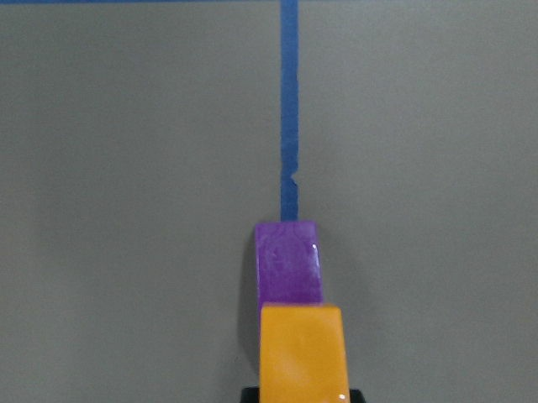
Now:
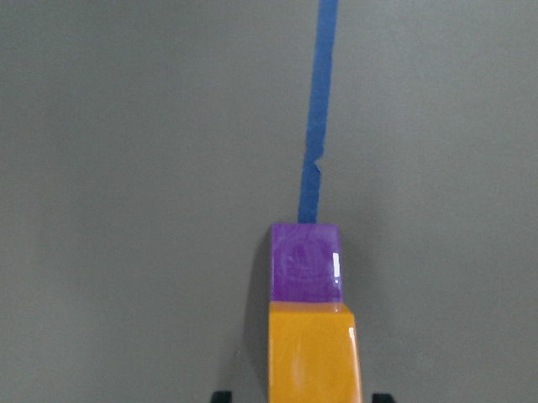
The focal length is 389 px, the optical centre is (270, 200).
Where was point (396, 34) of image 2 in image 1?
[354, 50]
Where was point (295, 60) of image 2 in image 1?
[264, 84]
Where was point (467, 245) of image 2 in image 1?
[437, 238]
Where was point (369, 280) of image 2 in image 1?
[351, 279]
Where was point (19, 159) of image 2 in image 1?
[18, 200]
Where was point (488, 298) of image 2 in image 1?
[460, 284]
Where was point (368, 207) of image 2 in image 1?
[344, 213]
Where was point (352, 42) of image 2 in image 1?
[315, 62]
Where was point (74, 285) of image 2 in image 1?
[82, 311]
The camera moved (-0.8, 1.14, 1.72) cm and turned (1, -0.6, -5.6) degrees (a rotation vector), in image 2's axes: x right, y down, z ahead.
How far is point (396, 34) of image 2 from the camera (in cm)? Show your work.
Match in image 1: (354, 50)
Lens distortion: small
With the camera's turn undone = (354, 50) rotated by (-1, 0.6, 5.6) degrees = (372, 66)
Disparity in y = 66 - 34 = 32 px
Pixels from centre = 66 - 200 = -134 px
Depth = (focal length · move down - pixels from centre · move ahead) / disparity = (389 · 1.14 - (-134) · 1.72) / 32 = (443.46 - (-230.48)) / 32 = 673.94 / 32 = 21.1 cm
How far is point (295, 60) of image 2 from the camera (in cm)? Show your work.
Match in image 1: (264, 84)
Lens distortion: small
With the camera's turn undone = (264, 84) rotated by (-1, 0.6, 5.6) degrees = (279, 92)
Disparity in y = 92 - 60 = 32 px
Pixels from centre = 92 - 200 = -108 px
Depth = (focal length · move down - pixels from centre · move ahead) / disparity = (389 · 1.14 - (-108) · 1.72) / 32 = (443.46 - (-185.76)) / 32 = 629.22 / 32 = 19.7 cm
